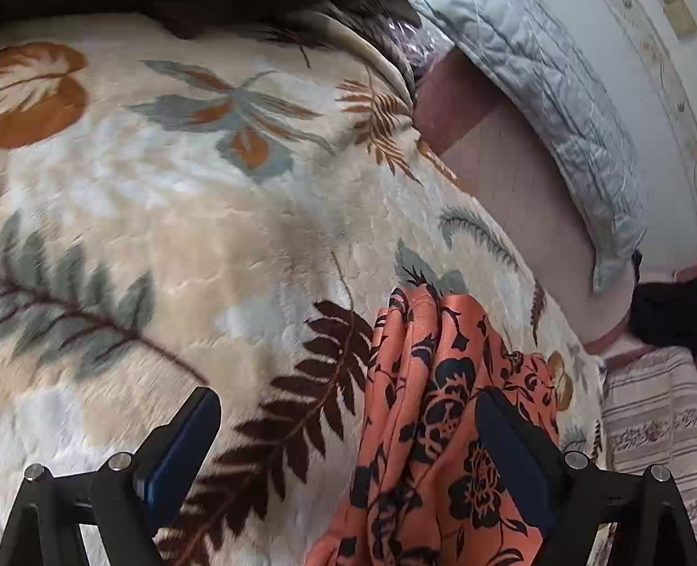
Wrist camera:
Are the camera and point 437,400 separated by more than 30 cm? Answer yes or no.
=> no
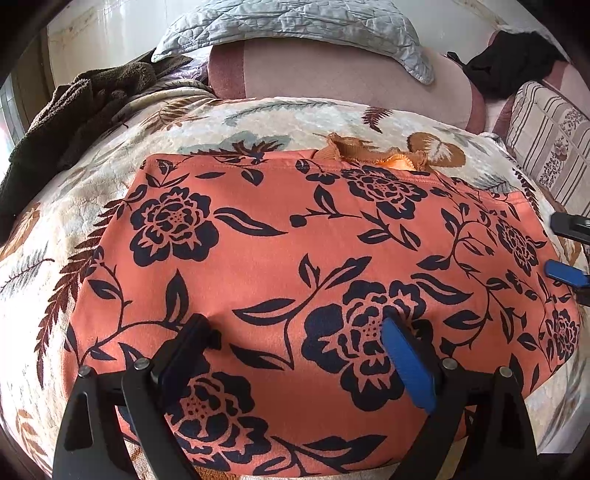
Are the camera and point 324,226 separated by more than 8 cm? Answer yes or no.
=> yes
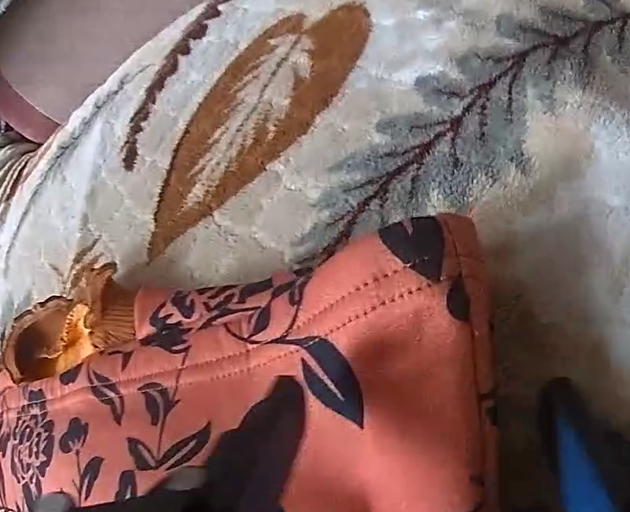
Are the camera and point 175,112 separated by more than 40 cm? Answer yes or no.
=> no
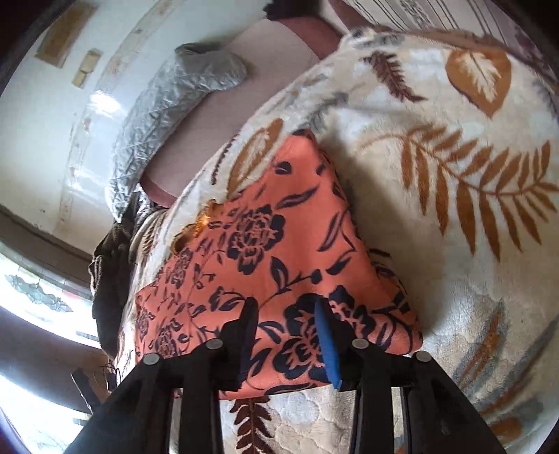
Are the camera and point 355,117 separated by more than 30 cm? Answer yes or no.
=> no
